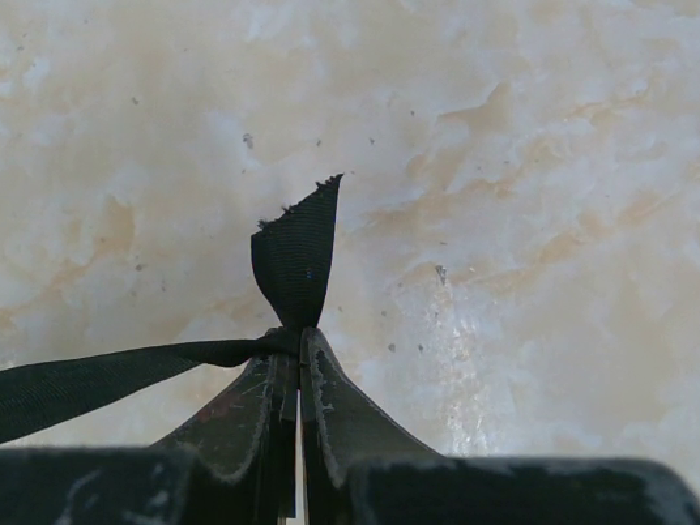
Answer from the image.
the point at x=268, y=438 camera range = 8 centimeters
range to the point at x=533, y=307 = 21 centimeters
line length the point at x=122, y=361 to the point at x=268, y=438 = 14 centimeters
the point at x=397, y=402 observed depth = 20 centimeters
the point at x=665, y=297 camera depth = 21 centimeters
